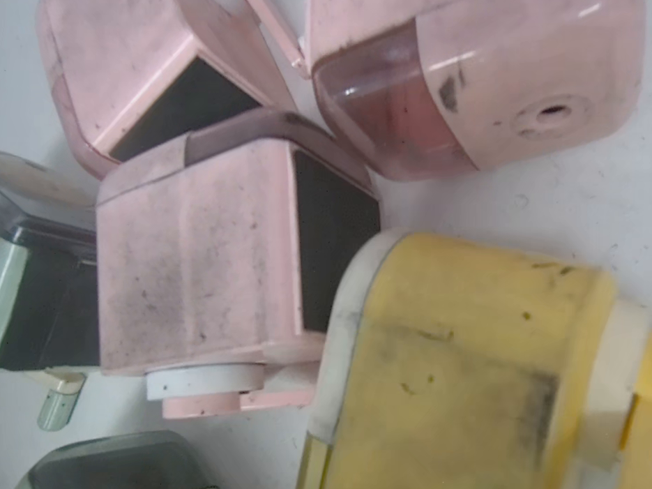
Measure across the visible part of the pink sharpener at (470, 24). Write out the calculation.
Real size ≈ 7.3 cm
Edges: (308, 24), (643, 24)
Apparent size = 643 - 308 = 335 px
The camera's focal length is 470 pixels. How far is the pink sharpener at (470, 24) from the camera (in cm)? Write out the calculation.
Depth = focal length × real size / apparent size = 470 × 7.3 / 335 = 10.2 cm
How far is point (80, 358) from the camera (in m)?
0.191
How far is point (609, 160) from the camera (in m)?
0.137
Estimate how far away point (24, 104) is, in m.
0.269
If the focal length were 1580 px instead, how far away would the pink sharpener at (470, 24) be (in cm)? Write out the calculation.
Depth = focal length × real size / apparent size = 1580 × 7.3 / 335 = 34.4 cm
